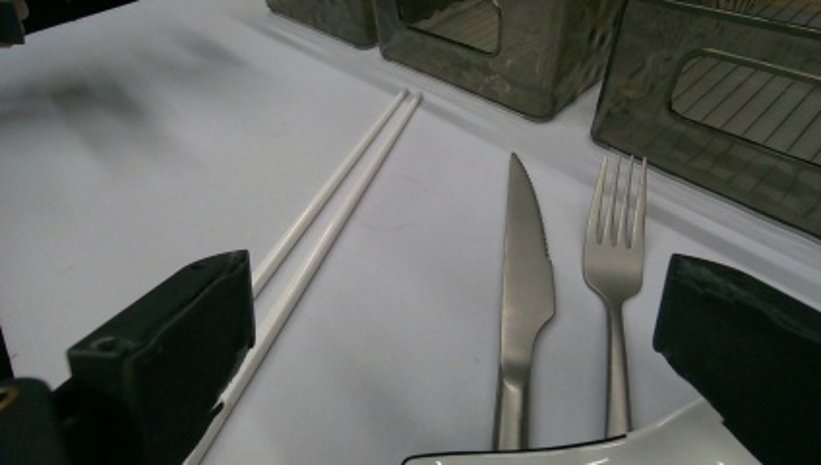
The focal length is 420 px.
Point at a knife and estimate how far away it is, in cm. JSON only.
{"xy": [529, 295], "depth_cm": 17.0}
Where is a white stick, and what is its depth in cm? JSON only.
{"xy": [277, 314], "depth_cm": 17.8}
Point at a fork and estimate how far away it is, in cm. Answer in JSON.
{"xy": [614, 247], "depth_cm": 18.2}
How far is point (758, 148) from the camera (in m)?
0.170
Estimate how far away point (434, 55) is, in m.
0.276
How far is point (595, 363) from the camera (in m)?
0.150
